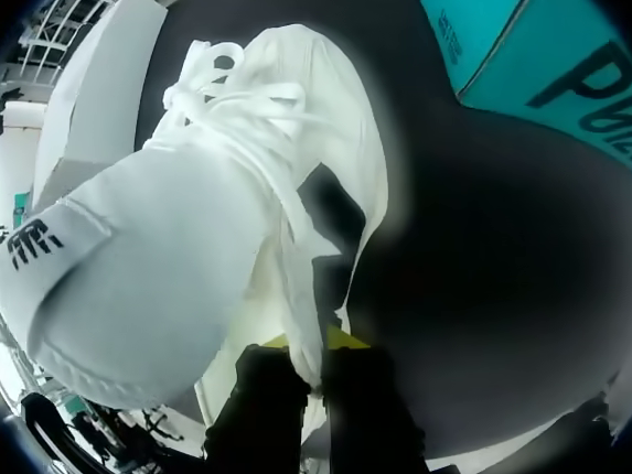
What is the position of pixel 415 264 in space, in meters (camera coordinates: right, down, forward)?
(0.069, 0.019, 0.151)

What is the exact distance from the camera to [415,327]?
0.512 ft

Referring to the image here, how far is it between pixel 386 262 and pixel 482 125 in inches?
5.07

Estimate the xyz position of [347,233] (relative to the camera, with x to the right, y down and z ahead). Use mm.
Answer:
(22, -3, 159)

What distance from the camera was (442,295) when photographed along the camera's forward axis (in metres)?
0.15

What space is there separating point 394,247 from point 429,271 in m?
0.03

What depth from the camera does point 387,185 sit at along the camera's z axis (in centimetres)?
14.7

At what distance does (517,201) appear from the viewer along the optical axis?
0.12m

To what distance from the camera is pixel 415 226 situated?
14.8 cm

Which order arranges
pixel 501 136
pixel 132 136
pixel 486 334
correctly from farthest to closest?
pixel 132 136, pixel 486 334, pixel 501 136

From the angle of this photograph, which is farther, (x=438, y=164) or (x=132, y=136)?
(x=132, y=136)

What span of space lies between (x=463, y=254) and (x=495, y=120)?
0.352 ft

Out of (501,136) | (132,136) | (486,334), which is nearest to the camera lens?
(501,136)

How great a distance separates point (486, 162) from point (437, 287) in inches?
3.89

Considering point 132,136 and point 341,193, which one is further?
point 132,136

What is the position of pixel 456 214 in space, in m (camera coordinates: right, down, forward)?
(0.096, -0.016, 0.140)

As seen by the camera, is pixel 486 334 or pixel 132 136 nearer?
pixel 486 334

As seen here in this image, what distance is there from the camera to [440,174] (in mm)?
139

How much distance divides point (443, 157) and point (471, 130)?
34mm

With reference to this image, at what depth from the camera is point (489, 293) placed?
0.455 ft

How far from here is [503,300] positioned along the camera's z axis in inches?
5.34

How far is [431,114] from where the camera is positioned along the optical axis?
5.27 inches

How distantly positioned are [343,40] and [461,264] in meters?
0.20
